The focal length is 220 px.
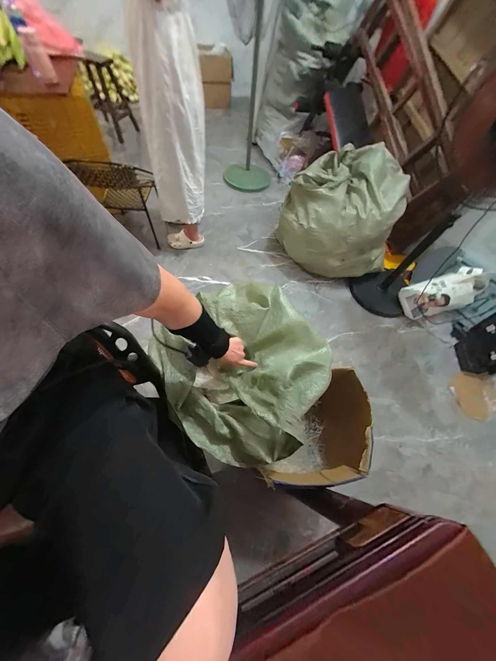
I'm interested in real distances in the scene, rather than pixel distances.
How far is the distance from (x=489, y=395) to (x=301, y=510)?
1215 mm

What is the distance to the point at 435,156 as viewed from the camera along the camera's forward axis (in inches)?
49.98

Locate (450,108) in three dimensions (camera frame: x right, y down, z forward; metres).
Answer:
(0.976, -1.067, 1.062)

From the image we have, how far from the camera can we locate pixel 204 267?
1.517 metres

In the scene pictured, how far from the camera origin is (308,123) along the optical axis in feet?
6.036

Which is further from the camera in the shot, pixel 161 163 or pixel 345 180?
pixel 345 180

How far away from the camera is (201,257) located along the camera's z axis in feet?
4.963

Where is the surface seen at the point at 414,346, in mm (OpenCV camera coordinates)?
(1025, 101, 1357)

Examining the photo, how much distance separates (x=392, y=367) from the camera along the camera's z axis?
1.288 meters

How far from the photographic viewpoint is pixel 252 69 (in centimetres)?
189.2

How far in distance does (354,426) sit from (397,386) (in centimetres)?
57.3

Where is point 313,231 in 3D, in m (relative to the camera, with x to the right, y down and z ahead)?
(0.366, -0.557, 1.241)

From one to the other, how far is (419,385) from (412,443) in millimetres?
332

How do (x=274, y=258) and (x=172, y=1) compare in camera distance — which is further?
(x=274, y=258)

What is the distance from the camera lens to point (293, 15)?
1485mm

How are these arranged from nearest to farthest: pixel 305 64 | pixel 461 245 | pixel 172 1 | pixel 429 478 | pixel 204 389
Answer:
pixel 204 389 < pixel 172 1 < pixel 429 478 < pixel 461 245 < pixel 305 64

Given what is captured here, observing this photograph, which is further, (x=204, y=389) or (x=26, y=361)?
(x=204, y=389)

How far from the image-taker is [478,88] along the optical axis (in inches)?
35.95

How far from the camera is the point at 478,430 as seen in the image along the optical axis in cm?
115.5

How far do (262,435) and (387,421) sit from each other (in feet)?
3.133

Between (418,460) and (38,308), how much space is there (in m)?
1.479

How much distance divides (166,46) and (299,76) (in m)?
1.495

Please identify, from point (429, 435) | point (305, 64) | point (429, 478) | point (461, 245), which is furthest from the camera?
point (305, 64)
